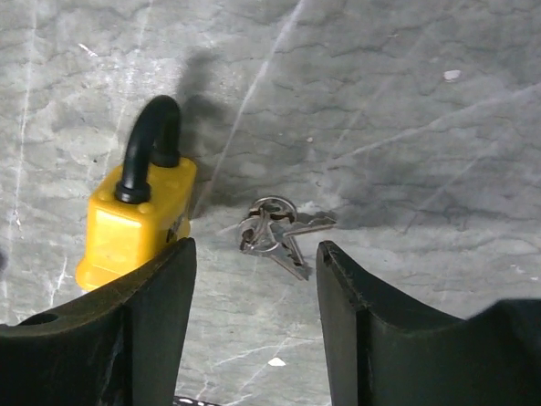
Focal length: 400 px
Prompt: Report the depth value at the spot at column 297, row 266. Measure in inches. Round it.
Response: 7 in

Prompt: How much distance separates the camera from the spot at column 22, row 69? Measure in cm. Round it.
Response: 14 cm

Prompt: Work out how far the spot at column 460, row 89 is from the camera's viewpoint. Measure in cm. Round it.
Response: 12 cm

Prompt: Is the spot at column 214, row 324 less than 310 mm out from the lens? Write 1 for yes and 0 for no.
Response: 1

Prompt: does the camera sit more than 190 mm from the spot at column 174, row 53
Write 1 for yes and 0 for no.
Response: 0

